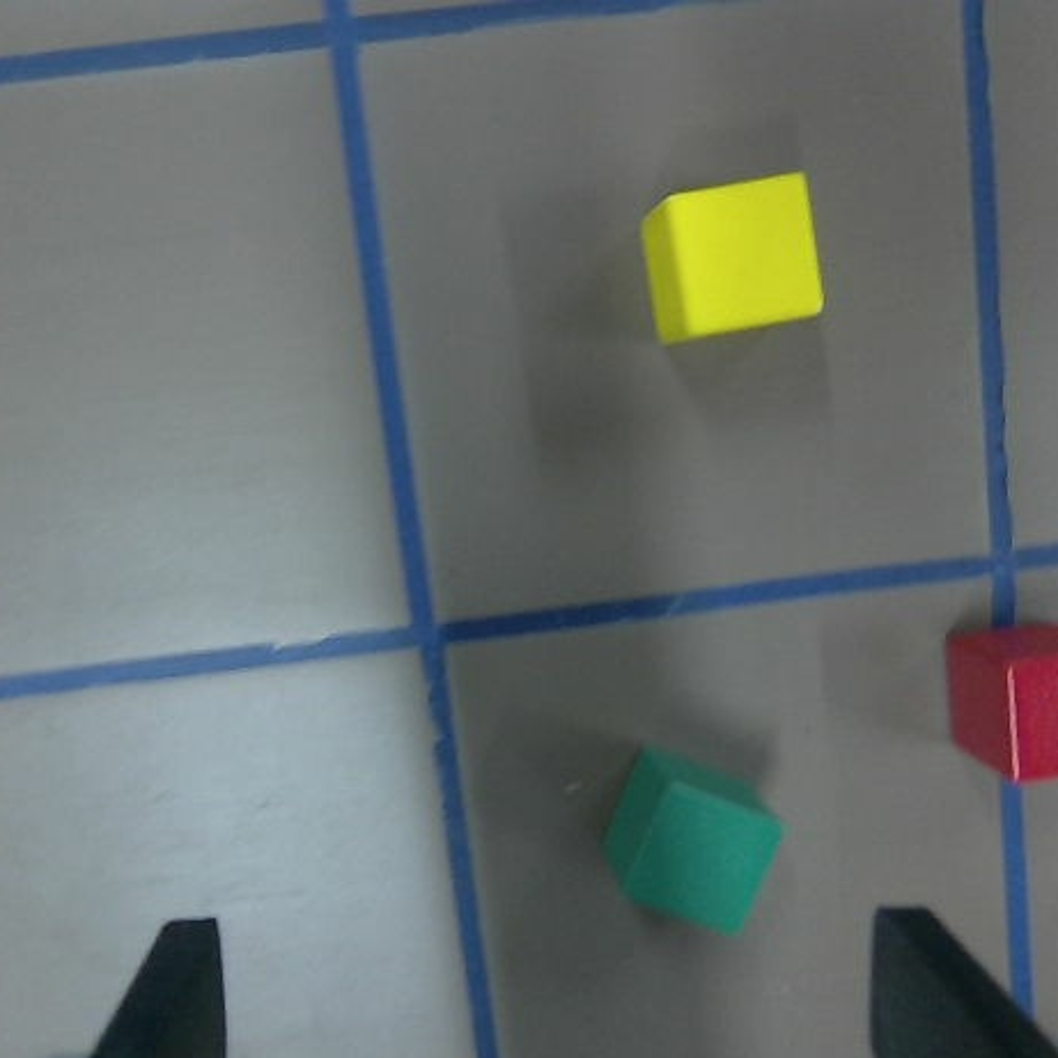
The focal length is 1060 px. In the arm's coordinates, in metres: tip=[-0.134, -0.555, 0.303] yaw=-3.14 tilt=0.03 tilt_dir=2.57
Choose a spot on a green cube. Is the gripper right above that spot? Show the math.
Green cube: pixel (691, 838)
Spot straight below the gripper: (465, 599)
Gap right in the picture ~ 0.092 m
Gap up in the picture ~ -0.095 m
Picture right, in the arm's axes = (cos(yaw), sin(yaw)) = (cos(-3.14), sin(-3.14)) = (-1.000, -0.002)
Picture up, in the arm's axes = (-sin(yaw), cos(yaw)) = (0.002, -1.000)
Move = gap right * picture right + gap up * picture up = 0.092 * (-1.000, -0.002) + (-0.095) * (0.002, -1.000) = (-0.092, 0.095) m
Target = tip + move = (-0.134, -0.555) + (-0.092, 0.095) = (-0.226, -0.460) m
Distance to move = sqrt((-0.092)**2 + 0.095**2) = 0.132 m
Lined up (within 0.02 m)? 0.132 >= 0.02, so no
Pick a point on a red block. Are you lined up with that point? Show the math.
Red block: pixel (1038, 689)
Spot straight below the gripper: (465, 599)
Gap right in the picture ~ 0.232 m
Gap up in the picture ~ -0.033 m
Picture right, in the arm's axes = (cos(yaw), sin(yaw)) = (cos(-3.14), sin(-3.14)) = (-1.000, -0.002)
Picture up, in the arm's axes = (-sin(yaw), cos(yaw)) = (0.002, -1.000)
Move = gap right * picture right + gap up * picture up = 0.232 * (-1.000, -0.002) + (-0.033) * (0.002, -1.000) = (-0.232, 0.033) m
Target = tip + move = (-0.134, -0.555) + (-0.232, 0.033) = (-0.366, -0.522) m
Distance to move = sqrt((-0.232)**2 + 0.033**2) = 0.234 m
Lined up (within 0.02 m)? 0.234 >= 0.02, so no
